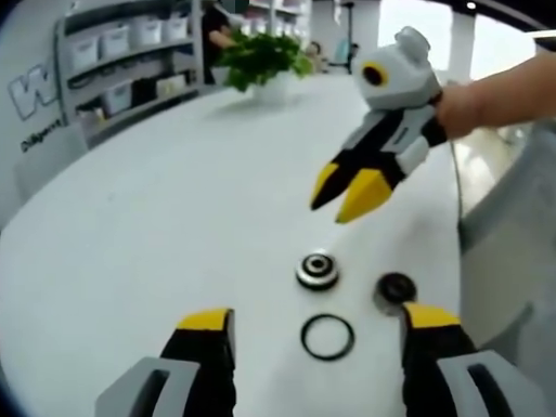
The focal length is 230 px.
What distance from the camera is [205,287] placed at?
0.231 metres

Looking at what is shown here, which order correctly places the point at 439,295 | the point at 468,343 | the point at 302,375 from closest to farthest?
1. the point at 468,343
2. the point at 302,375
3. the point at 439,295

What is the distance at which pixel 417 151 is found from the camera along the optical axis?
15.6cm

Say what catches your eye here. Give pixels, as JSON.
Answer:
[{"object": "rubber ring", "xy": [326, 338]}]

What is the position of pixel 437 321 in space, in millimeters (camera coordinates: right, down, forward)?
(67, 51, 74)

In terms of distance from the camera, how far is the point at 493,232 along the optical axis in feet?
0.658

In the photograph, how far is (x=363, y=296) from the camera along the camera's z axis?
0.204 metres

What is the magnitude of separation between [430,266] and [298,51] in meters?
0.777

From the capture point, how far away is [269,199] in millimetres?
340

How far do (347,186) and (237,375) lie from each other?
203mm

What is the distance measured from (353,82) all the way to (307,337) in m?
1.446

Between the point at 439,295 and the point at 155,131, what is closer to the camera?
the point at 439,295

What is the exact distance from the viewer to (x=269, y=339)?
18.1 centimetres

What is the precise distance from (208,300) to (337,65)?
2140mm

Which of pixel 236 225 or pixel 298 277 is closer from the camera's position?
pixel 298 277

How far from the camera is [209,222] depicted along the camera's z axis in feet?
1.024

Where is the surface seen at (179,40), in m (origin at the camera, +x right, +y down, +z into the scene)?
(-1.023, -1.571, 1.629)

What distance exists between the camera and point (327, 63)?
1776mm
